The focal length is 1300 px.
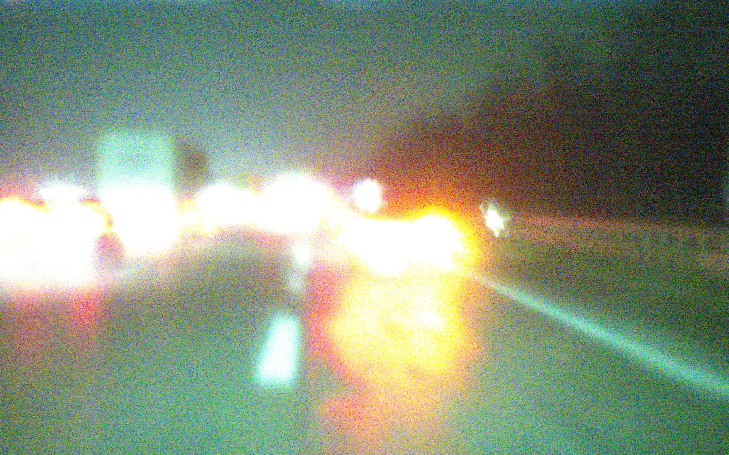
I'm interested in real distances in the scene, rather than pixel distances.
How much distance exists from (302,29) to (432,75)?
2.52 meters

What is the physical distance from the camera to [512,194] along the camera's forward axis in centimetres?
2413

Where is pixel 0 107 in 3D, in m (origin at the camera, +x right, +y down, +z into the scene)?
(-6.63, -2.11, 23.86)

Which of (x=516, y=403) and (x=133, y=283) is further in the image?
(x=133, y=283)

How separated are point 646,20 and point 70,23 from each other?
1047 cm

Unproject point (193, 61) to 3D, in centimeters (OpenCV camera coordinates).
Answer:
(-307, -293, 2373)

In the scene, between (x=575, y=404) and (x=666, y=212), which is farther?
(x=666, y=212)

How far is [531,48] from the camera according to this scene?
2375 centimetres

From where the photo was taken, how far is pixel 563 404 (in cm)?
1023

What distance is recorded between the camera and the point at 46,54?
934 inches

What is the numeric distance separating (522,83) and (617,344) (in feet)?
32.6

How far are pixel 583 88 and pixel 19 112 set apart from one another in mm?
10371

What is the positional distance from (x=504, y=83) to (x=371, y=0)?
286cm

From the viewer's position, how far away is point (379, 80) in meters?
23.9

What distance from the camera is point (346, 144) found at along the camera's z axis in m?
23.9

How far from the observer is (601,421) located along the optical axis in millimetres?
9355

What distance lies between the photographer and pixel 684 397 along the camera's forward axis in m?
10.7

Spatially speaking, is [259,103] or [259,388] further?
[259,103]

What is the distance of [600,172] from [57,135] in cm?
1000

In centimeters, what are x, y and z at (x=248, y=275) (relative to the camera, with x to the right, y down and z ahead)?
(-210, 95, 2394)

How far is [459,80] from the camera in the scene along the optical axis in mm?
23818
